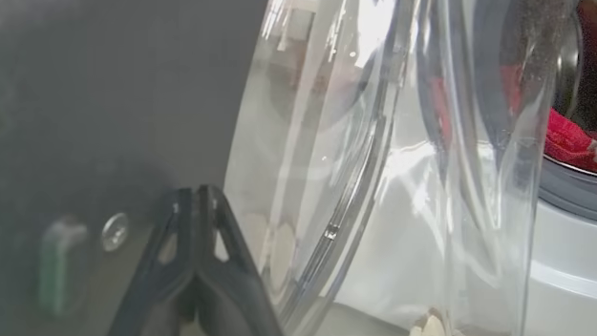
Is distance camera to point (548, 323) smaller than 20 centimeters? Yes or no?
No.
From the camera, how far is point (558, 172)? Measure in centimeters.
Somewhere near 47.5 centimeters.
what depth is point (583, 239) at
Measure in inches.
19.4 inches from the camera.
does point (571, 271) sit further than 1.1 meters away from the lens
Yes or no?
No.
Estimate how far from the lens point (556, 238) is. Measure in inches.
About 19.8 inches from the camera.
